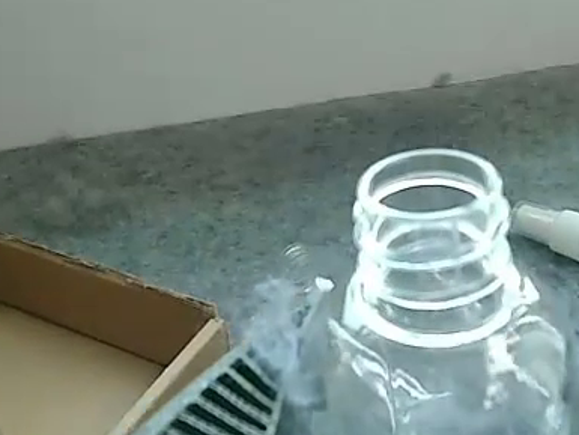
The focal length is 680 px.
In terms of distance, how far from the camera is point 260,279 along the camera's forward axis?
0.355 m

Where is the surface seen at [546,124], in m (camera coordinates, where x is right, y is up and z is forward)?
(0.195, 0.071, 0.499)

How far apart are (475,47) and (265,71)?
0.533ft

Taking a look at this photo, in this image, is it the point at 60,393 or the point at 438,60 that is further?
the point at 438,60

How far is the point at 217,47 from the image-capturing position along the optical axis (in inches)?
18.45

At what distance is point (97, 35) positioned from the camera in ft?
1.476

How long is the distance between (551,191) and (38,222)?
31.0cm

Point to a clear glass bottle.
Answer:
[435, 325]

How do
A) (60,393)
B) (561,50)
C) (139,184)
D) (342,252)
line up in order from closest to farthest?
(60,393)
(342,252)
(139,184)
(561,50)

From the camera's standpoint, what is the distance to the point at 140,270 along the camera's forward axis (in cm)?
36.8

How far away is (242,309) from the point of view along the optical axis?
336 millimetres

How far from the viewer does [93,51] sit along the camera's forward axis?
0.455 metres

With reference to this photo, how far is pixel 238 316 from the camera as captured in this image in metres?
0.330

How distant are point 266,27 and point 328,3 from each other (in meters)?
0.045

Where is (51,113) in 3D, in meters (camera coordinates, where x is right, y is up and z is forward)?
(-0.157, 0.069, 0.471)

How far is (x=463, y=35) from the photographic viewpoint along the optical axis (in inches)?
19.63

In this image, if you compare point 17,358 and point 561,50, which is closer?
point 17,358

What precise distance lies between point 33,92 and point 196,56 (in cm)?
10.6
